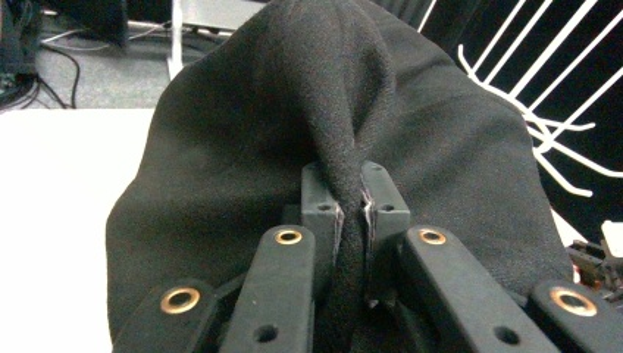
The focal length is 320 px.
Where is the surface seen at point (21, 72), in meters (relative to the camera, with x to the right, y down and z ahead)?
(-1.134, -0.405, 1.241)

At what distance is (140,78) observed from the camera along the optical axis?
5.069ft

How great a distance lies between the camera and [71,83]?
1378mm

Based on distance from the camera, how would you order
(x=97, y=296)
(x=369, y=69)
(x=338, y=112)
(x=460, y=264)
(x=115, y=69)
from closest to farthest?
(x=460, y=264) → (x=338, y=112) → (x=369, y=69) → (x=97, y=296) → (x=115, y=69)

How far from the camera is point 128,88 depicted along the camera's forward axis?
1461mm

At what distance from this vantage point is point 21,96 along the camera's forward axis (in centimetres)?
123.9

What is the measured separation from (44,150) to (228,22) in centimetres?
145.9

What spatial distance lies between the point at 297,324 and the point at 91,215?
1.163 ft

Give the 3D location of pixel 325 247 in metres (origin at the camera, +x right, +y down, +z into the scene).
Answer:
(0.004, 0.018, 0.080)

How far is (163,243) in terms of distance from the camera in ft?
0.339

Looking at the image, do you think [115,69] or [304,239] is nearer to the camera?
[304,239]

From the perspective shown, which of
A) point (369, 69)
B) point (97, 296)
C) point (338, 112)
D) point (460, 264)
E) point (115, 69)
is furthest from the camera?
point (115, 69)

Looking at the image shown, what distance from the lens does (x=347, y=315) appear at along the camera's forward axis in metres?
0.078

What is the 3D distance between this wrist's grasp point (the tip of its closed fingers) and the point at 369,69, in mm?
56

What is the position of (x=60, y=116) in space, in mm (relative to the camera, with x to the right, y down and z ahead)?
(-320, -76, 405)

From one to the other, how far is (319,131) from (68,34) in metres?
2.083

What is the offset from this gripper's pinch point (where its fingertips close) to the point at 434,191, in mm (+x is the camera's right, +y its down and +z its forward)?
(38, 0, 12)

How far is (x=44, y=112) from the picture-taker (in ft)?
1.316

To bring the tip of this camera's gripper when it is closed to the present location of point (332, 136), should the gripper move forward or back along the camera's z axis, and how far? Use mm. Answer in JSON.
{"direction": "back", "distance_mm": 23}

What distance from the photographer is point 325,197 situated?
0.085m

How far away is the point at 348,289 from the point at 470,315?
0.106 ft

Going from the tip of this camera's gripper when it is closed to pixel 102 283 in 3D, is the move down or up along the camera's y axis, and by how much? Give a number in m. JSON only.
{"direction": "down", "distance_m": 0.090}

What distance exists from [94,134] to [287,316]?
0.448 metres

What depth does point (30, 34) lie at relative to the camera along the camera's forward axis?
132.2cm

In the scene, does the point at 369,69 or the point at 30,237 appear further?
the point at 30,237

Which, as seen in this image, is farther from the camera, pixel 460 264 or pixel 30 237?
pixel 30 237

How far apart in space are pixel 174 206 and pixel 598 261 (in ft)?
1.622
